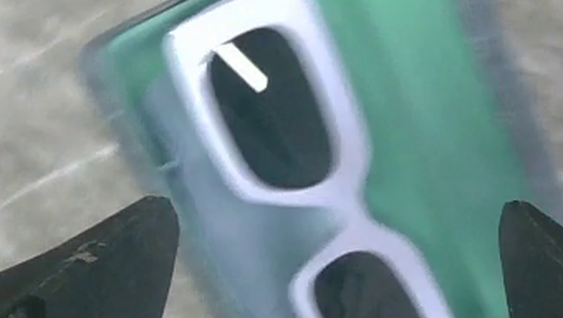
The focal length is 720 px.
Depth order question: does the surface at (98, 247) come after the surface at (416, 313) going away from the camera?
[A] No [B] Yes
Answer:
A
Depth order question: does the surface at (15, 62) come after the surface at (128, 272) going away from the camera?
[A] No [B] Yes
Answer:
B
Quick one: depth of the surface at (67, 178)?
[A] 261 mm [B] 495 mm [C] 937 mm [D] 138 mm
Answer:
A
